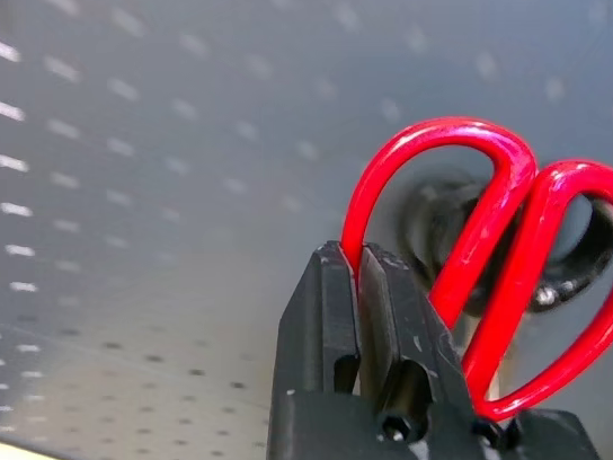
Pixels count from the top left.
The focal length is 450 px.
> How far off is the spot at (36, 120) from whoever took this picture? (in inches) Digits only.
7.1
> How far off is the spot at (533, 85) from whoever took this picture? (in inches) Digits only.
5.6
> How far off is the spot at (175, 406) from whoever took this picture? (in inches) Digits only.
10.3
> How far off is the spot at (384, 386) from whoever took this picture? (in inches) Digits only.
3.0
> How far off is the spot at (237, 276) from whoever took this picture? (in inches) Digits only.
8.0
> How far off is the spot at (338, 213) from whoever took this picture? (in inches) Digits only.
7.0
